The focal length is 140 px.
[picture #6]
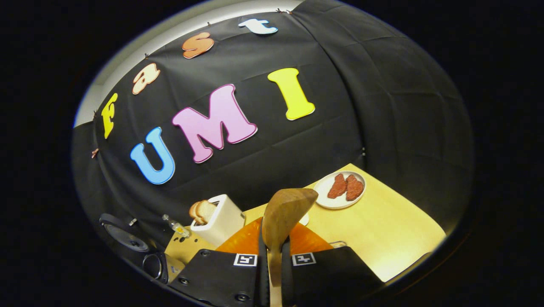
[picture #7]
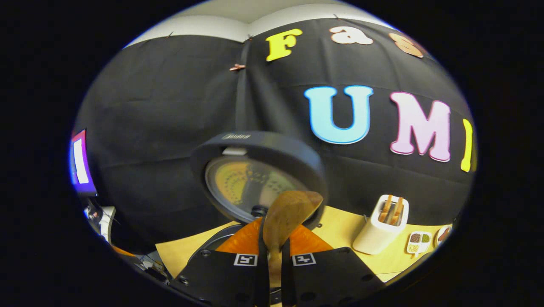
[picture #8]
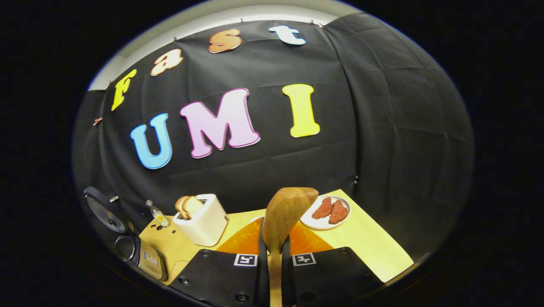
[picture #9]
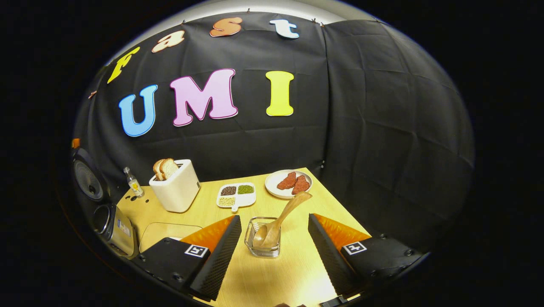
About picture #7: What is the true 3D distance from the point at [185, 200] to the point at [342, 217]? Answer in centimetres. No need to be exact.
111 cm

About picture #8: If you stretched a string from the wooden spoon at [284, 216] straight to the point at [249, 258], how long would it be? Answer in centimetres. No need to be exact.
4 cm

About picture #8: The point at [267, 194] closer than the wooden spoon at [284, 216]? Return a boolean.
false

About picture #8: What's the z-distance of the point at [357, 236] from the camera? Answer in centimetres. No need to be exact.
30 cm

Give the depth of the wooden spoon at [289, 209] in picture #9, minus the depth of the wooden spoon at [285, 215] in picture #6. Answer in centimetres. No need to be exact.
18 cm

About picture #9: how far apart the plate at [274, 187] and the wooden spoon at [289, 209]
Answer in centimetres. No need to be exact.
30 cm

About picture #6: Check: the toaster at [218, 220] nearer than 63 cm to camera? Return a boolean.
true

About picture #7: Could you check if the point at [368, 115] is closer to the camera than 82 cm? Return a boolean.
true

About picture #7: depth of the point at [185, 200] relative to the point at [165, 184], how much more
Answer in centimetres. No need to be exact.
14 cm

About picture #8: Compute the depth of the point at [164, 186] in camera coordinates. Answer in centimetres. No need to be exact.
59 cm

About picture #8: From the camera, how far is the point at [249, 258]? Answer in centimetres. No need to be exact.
6 cm

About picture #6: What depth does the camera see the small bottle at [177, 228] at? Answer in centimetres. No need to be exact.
47 cm

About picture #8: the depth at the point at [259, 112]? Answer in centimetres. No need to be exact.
63 cm

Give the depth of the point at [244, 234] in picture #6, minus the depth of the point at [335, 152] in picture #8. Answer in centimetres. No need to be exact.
-64 cm

